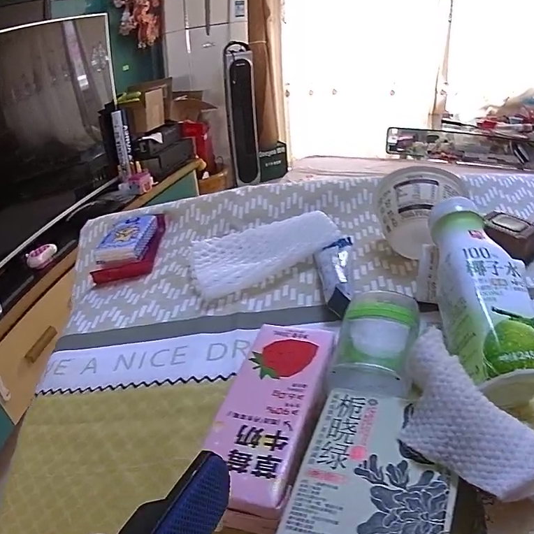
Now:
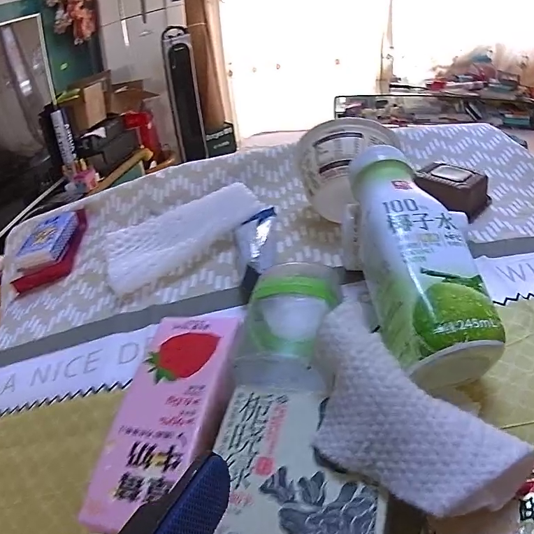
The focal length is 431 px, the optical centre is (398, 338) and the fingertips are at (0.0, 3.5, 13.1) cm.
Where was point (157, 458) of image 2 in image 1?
[264, 440]
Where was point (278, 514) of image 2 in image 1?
[369, 491]
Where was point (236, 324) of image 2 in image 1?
[331, 337]
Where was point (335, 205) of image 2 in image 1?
[410, 243]
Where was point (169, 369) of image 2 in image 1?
[272, 368]
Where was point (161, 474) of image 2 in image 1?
[268, 453]
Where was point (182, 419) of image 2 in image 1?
[287, 409]
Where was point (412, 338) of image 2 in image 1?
[481, 362]
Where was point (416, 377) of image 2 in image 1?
[485, 393]
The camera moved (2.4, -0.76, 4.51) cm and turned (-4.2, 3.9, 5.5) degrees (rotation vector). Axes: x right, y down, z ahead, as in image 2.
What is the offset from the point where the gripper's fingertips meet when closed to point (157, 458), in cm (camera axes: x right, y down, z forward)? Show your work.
Same point in image 1: (264, 440)
Lens distortion: too large to triangulate
Depth by eye ≈ 14.8 cm
Right of the camera ≈ -9.6 cm
Down from the camera ≈ 4.8 cm
From the fingertips = (right, down, depth) - fingertips = (-9.6, 4.8, 14.8) - (0.0, 3.5, 13.1) = (-9.6, 1.3, 1.7) cm
Between the fingers? no
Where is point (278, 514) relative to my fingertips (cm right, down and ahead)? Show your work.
Same point in image 1: (369, 491)
Lens distortion: too large to triangulate
Depth by eye ≈ 14.3 cm
Right of the camera ≈ -4.4 cm
Down from the camera ≈ 6.4 cm
From the fingertips = (right, down, depth) - fingertips = (-4.4, 6.4, 14.3) - (0.0, 3.5, 13.1) = (-4.4, 2.9, 1.2) cm
Between the fingers? no
